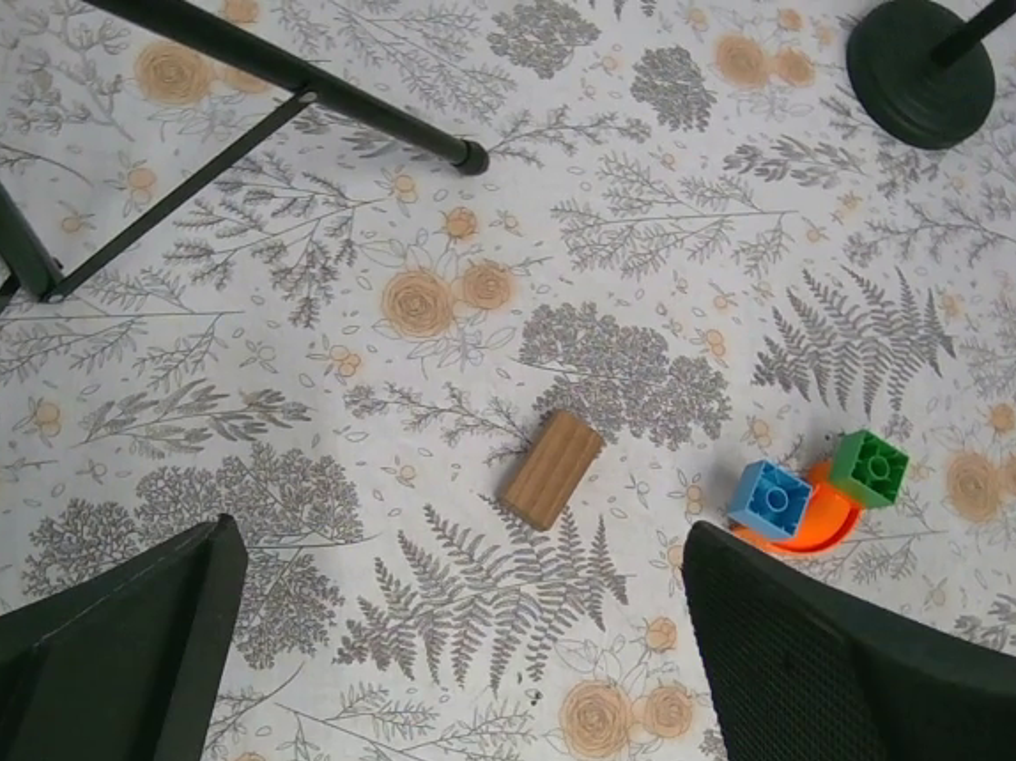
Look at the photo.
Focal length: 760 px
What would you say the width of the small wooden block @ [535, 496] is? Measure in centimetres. Just about 3.0 centimetres.
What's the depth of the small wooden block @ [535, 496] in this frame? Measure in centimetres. I'd say 39.3 centimetres.
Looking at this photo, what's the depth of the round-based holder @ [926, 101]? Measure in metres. About 0.515 metres from the camera.
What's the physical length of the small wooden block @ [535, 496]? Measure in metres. About 0.061 metres, I think.
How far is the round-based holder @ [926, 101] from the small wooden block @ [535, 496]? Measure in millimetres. It comes to 400 millimetres.
